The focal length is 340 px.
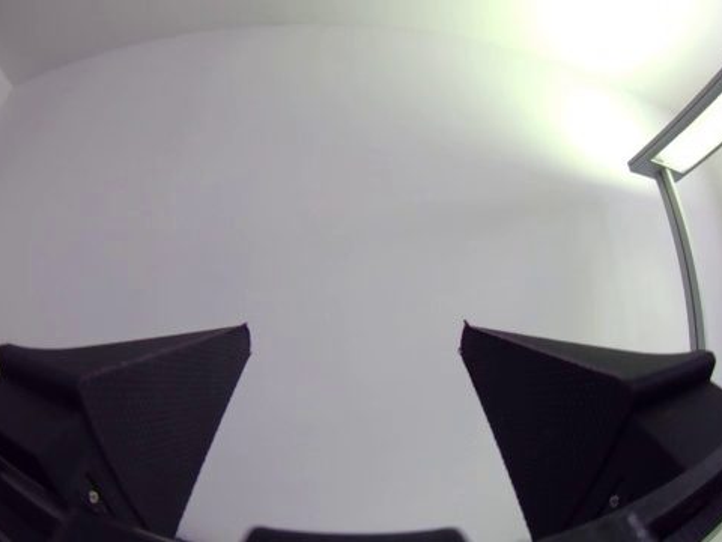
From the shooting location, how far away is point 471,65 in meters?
1.202

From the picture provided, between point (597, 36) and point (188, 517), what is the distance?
2.491 meters

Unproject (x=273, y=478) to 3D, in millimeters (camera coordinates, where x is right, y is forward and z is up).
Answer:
(-220, 738, -534)

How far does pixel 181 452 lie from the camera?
68mm

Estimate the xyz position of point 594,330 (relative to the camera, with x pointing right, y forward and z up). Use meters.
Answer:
(0.756, 0.907, -0.207)

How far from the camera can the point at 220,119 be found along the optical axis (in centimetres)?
102.6

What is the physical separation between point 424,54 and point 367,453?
1.442 metres

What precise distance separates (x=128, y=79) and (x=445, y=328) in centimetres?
160.0

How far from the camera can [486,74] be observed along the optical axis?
1.193m

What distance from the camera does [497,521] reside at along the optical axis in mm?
724

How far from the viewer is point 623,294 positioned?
952 mm

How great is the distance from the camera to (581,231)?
3.302 ft

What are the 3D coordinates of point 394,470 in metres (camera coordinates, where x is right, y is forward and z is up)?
(0.088, 0.766, -0.513)

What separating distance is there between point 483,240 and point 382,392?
1.705 feet

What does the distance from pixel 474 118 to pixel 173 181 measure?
106.6cm

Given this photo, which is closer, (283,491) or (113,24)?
(283,491)

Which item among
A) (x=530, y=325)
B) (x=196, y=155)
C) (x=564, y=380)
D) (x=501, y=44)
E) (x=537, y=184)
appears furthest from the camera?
(x=501, y=44)

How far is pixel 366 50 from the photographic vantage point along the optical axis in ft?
3.856

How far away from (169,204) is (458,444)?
1084 millimetres

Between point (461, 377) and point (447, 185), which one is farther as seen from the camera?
point (447, 185)

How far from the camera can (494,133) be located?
1092 millimetres

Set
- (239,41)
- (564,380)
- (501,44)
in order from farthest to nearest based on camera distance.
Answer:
1. (501,44)
2. (239,41)
3. (564,380)

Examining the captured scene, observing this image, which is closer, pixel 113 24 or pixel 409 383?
pixel 409 383
